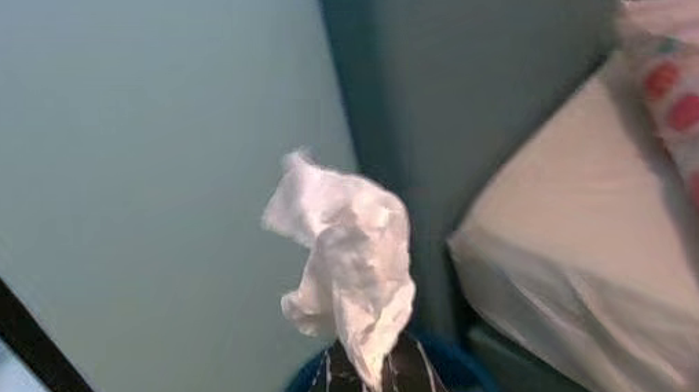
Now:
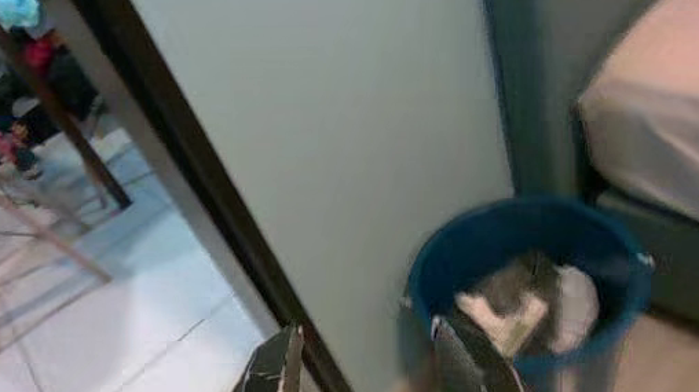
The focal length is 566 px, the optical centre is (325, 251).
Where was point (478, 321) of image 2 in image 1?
out of view
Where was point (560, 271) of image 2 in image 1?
out of view
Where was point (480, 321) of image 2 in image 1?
out of view
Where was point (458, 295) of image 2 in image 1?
out of view
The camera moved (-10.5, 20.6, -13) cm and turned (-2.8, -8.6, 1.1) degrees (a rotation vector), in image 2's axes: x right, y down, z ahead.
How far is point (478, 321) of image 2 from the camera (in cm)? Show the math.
Same point in image 1: out of view, so can't triangulate
Depth by eye ≈ 89.4 cm
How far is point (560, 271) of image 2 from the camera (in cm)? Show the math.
Same point in image 1: out of view, so can't triangulate
Depth by eye ≈ 90.1 cm
